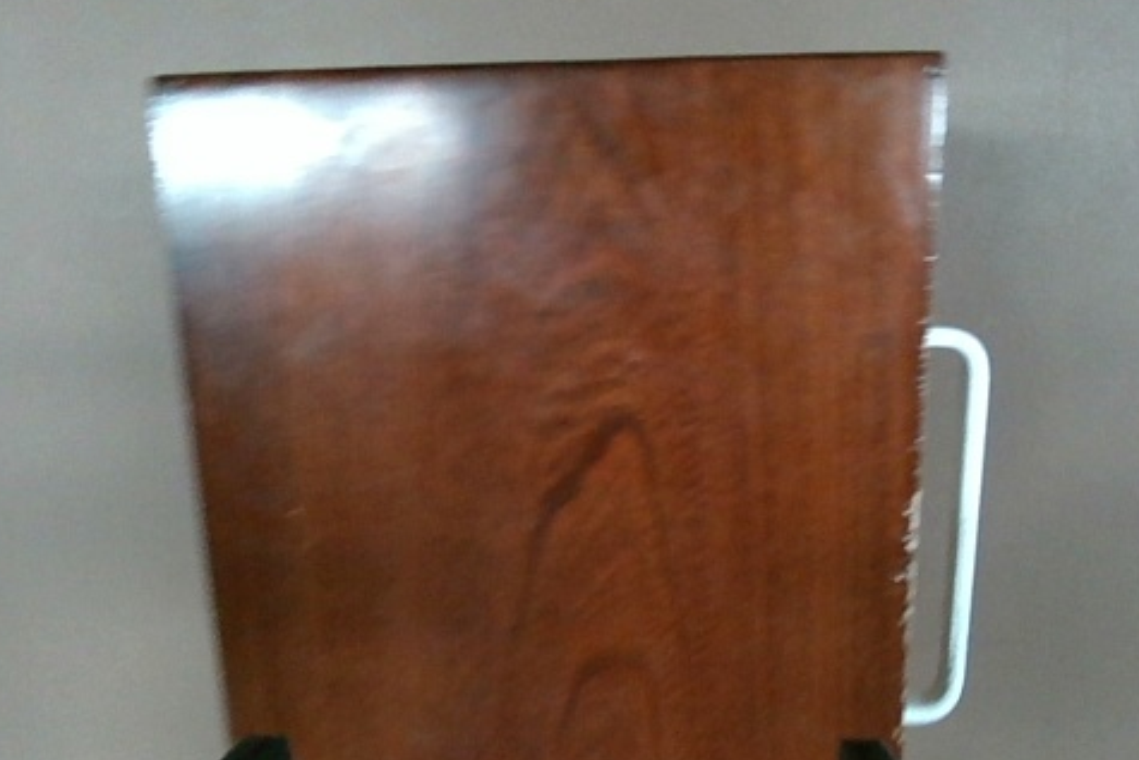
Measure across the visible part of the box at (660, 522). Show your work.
Real size ≈ 25.3 cm
Endpoints: (207, 533), (912, 516)
Apparent size = √((912 − 207)² + (533 − 516)²) = 705 px
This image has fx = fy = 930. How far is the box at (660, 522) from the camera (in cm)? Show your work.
Distance from the camera = focal length × real size ÷ apparent size = 930 × 25.3 ÷ 705 = 33.4 cm
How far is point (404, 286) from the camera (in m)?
0.314
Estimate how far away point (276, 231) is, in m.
0.315
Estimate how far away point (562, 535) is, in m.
0.328
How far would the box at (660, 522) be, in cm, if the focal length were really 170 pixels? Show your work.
Distance from the camera = focal length × real size ÷ apparent size = 170 × 25.3 ÷ 705 = 6.1 cm
